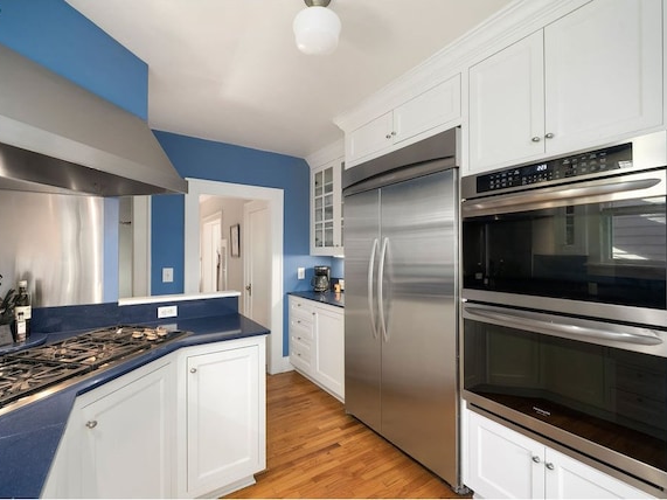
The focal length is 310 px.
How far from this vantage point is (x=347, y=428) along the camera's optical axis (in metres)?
2.44

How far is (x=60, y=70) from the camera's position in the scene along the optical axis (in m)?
1.38

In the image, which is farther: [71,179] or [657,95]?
[71,179]

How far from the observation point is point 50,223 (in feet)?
5.45

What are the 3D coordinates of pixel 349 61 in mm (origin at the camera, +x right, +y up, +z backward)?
(95, 1142, -1904)

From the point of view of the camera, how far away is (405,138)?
2.06 meters

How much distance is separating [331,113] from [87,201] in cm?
187

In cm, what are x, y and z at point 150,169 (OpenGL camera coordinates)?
(-87, 38, -144)

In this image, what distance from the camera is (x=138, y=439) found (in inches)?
50.3

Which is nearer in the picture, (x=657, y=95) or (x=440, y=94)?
(x=657, y=95)

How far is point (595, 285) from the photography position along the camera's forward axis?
127 centimetres

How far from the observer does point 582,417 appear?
4.34ft

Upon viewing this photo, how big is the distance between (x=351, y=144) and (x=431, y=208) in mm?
1048

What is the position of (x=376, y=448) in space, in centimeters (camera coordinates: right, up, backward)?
(30, -138, -220)

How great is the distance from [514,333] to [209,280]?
5867mm

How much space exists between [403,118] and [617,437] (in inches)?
74.2

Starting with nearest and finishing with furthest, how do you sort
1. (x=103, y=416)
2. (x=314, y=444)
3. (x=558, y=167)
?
(x=103, y=416)
(x=558, y=167)
(x=314, y=444)

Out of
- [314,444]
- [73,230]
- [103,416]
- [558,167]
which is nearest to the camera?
[103,416]

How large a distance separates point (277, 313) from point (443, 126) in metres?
2.61

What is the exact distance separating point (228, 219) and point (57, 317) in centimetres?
349

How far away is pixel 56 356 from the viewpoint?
1.26 metres

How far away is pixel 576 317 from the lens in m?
1.31

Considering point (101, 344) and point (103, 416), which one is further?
point (101, 344)
